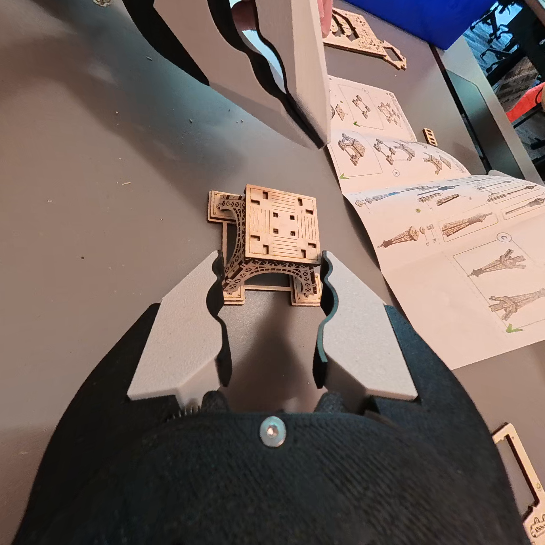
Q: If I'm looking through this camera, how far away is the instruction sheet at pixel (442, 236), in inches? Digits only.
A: 8
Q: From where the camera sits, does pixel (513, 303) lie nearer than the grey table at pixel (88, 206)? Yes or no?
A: no
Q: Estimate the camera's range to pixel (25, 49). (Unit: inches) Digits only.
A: 6
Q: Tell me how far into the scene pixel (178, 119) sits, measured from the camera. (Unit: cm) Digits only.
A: 18
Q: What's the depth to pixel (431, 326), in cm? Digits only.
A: 18
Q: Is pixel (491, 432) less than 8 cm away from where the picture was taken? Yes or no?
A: no
